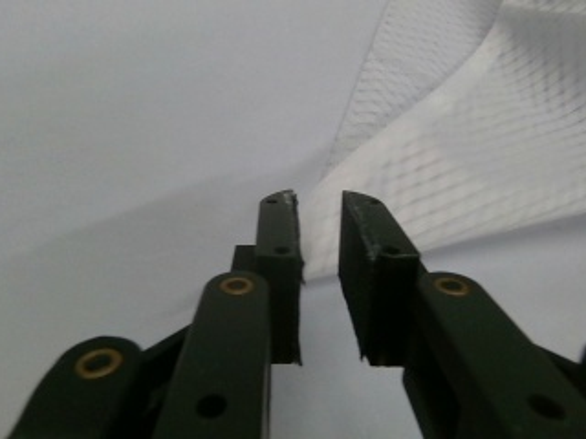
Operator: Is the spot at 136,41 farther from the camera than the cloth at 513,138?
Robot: no
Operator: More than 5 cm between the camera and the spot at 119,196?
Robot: yes
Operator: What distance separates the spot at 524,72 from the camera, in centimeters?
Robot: The depth is 20.8 cm.
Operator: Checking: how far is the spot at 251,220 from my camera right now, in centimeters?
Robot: It's 13.7 cm away.
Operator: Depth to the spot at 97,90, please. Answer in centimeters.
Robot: Its depth is about 13.7 cm.
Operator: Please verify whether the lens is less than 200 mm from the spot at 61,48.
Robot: yes
